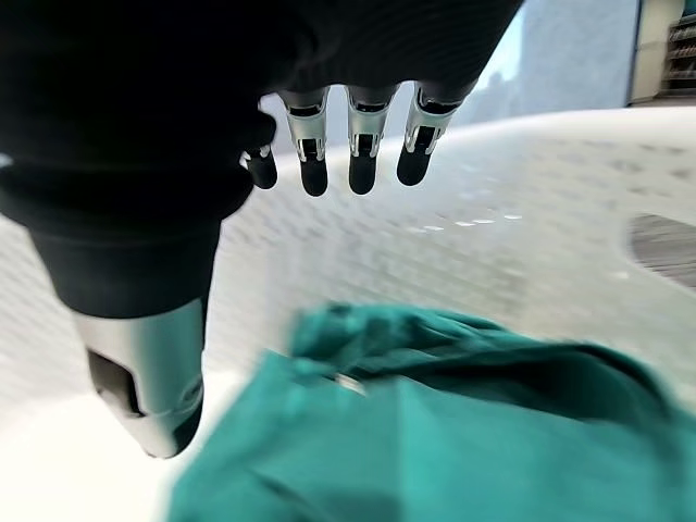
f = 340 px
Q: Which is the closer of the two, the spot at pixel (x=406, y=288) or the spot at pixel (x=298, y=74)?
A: the spot at pixel (x=298, y=74)
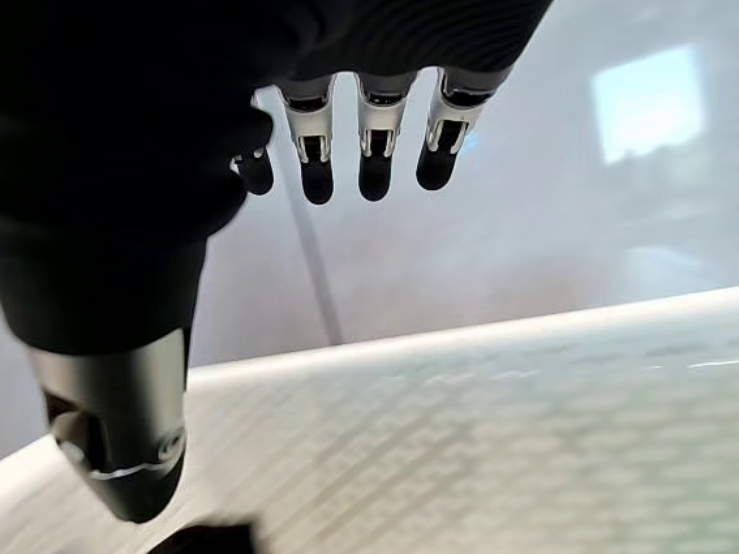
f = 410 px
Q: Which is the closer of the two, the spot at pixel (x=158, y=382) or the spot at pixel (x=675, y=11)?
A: the spot at pixel (x=158, y=382)
